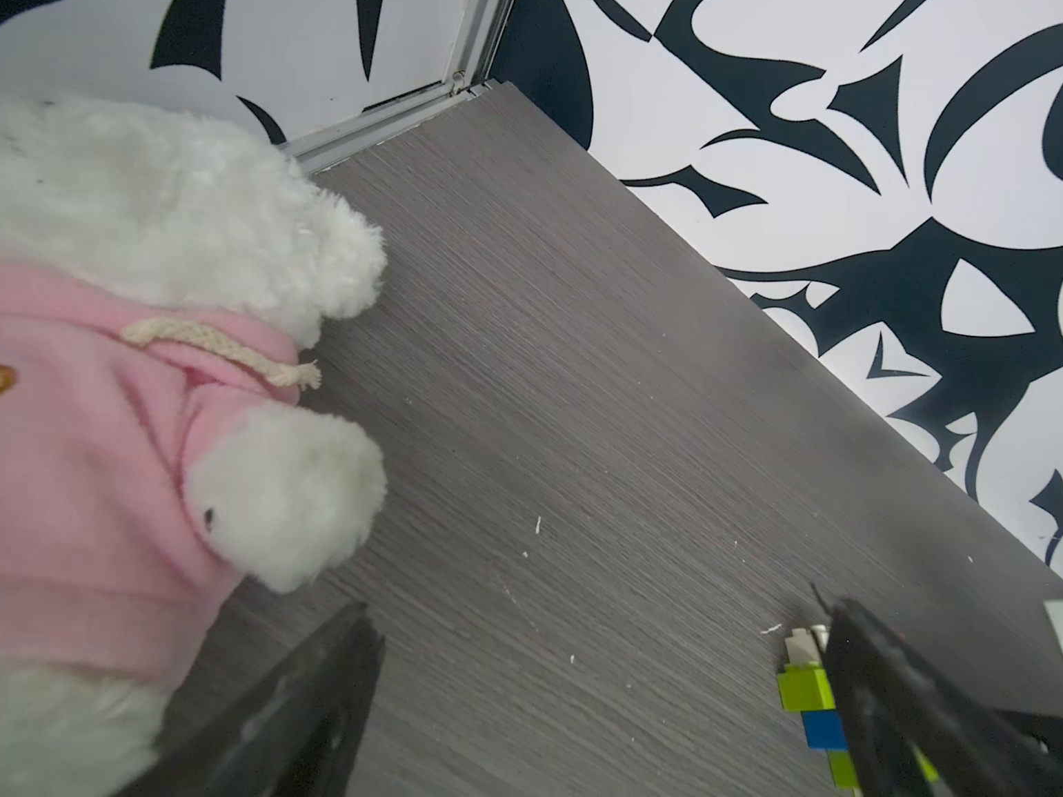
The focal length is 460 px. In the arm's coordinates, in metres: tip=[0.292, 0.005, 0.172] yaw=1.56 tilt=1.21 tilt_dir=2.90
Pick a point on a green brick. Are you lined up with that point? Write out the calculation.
Green brick: at (802, 680)
Going straight down, the gripper lands at: (403, 702)
Offset right in the picture: about 0.241 m
Offset up in the picture: about 0.019 m
Picture right, in the arm's axes = (cos(yaw), sin(yaw)) = (cos(1.56), sin(1.56)) = (0.011, 1.000)
Picture up, in the arm's axes = (-sin(yaw), cos(yaw)) = (-1.000, 0.011)
Move = offset right * picture right + offset up * picture up = 0.241 * (0.011, 1.000) + 0.019 * (-1.000, 0.011) = (-0.016, 0.241) m
Goal = tip + move = (0.292, 0.005) + (-0.016, 0.241) = (0.276, 0.246) m
Distance to move = sqrt((-0.016)^2 + 0.241^2) = 0.242 m
Lined up (within 0.02 m)? 0.242 >= 0.02, so no
